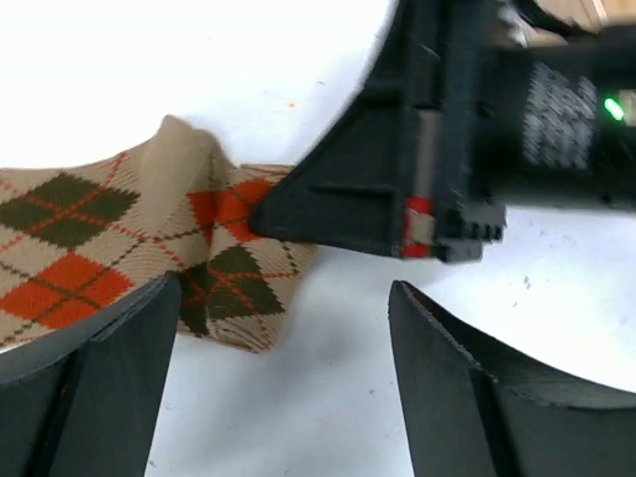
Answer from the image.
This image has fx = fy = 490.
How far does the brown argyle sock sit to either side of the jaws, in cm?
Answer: 11.6 to the left
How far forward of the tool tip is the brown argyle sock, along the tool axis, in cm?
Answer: 4.2
